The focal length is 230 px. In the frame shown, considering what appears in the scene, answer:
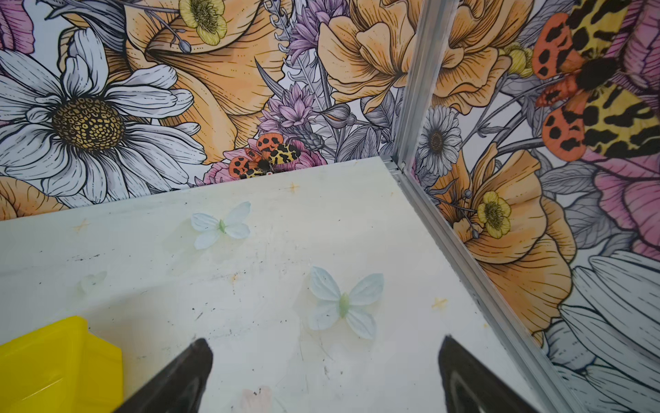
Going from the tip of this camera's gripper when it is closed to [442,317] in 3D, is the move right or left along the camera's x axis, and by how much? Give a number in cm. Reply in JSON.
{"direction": "right", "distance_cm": 15.2}

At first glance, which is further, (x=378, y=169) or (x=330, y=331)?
(x=378, y=169)

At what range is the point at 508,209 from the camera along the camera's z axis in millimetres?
322

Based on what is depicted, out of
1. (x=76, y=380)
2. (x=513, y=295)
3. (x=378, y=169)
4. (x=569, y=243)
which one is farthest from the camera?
(x=378, y=169)

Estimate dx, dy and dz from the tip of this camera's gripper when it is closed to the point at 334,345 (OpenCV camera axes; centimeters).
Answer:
(1.5, 9.3, 18.1)

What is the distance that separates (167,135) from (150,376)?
1.160ft

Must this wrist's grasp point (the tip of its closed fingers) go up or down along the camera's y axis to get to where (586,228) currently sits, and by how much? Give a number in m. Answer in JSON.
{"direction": "up", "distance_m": 0.040}

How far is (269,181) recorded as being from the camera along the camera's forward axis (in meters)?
0.48

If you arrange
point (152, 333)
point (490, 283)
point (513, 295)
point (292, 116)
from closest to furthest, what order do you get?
point (152, 333) → point (513, 295) → point (490, 283) → point (292, 116)

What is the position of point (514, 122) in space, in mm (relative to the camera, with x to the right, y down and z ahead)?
(243, -113, 294)

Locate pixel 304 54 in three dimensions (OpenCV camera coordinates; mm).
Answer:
(-33, -250, 380)

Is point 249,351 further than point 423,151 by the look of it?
No

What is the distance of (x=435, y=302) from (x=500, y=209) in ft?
0.53

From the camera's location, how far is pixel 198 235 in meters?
0.39

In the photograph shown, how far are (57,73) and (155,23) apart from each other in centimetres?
15.7

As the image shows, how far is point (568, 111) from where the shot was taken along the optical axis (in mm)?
237

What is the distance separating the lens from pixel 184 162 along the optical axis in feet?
1.50

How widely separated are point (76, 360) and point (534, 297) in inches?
20.17

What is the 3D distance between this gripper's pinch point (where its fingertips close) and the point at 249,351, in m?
0.22

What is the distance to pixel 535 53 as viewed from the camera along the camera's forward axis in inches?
10.15

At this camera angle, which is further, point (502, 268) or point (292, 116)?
point (292, 116)

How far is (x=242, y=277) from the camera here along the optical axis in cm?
33.8

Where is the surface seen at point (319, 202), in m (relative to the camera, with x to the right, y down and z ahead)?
(-0.008, -0.025, 0.433)

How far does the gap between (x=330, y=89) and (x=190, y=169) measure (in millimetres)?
314

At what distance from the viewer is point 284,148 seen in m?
0.49

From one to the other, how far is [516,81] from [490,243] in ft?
0.70

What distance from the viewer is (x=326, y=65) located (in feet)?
1.31
